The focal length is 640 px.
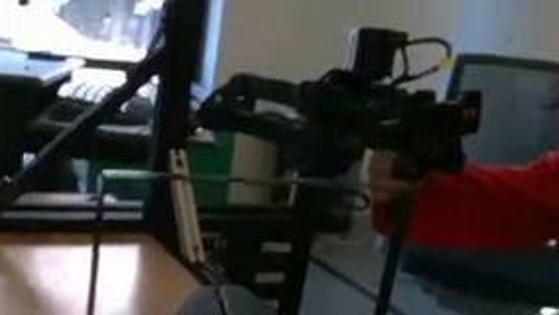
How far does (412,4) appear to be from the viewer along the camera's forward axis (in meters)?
3.349

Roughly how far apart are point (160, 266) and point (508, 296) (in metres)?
1.342

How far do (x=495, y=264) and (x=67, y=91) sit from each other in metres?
1.240

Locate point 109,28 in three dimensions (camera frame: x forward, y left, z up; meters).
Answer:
(3.292, 0.896, 0.678)

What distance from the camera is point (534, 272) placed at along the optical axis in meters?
1.811

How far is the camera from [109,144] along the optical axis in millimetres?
1039

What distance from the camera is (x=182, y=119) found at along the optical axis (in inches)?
31.37

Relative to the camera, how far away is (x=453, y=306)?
1.865 metres

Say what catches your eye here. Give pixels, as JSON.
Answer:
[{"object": "red sleeve", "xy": [504, 197]}]

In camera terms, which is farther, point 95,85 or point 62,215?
point 95,85

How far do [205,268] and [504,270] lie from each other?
4.274 ft

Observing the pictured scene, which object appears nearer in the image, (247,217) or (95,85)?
(247,217)

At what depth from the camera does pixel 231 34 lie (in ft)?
10.011

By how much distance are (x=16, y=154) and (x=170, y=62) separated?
49.8cm

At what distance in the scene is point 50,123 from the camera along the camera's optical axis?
110.3 cm

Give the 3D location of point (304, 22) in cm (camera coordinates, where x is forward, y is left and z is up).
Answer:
(318.8, -10.0, 64.2)

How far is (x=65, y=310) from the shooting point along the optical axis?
55.2 cm

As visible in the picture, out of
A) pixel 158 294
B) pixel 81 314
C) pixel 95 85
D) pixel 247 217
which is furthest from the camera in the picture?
pixel 95 85
